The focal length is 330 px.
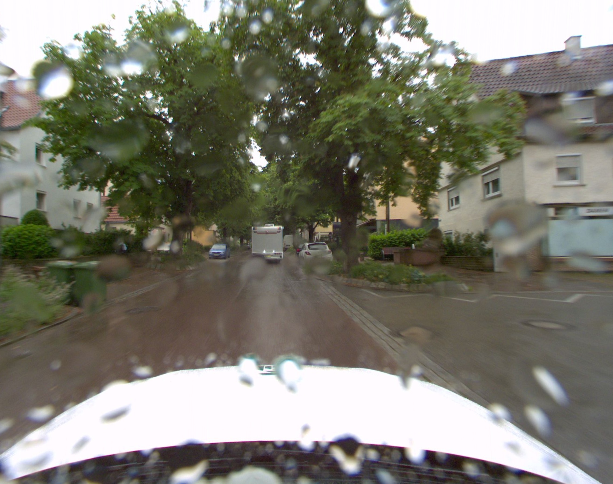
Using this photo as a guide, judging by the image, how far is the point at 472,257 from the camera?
1591 cm

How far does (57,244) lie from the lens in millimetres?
13477

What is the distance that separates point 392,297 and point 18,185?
1893 centimetres

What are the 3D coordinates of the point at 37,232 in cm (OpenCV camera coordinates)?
(-1138, -39, 1266)

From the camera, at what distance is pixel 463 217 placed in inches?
805

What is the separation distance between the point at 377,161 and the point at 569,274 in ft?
27.3

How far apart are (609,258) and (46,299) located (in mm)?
18747

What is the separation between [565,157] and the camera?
15081 millimetres

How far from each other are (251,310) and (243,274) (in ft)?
27.7

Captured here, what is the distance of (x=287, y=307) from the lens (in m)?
7.49

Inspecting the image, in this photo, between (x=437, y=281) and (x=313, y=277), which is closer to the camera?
(x=437, y=281)

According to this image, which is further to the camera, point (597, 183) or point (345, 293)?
point (597, 183)

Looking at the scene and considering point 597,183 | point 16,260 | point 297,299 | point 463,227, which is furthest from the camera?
point 463,227

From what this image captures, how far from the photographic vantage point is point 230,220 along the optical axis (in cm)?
3696

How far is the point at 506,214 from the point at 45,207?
23.5 meters

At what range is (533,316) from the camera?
671 cm

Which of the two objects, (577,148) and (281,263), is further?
(281,263)

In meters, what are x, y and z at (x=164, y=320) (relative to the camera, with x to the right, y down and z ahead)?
(-2.86, 1.54, 6.31)

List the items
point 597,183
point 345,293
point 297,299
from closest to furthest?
point 297,299, point 345,293, point 597,183

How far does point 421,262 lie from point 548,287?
303 inches

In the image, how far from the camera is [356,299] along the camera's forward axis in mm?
8776

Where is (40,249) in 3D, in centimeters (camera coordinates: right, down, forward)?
(-1118, 33, 1260)

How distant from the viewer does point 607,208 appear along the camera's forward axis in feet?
47.3
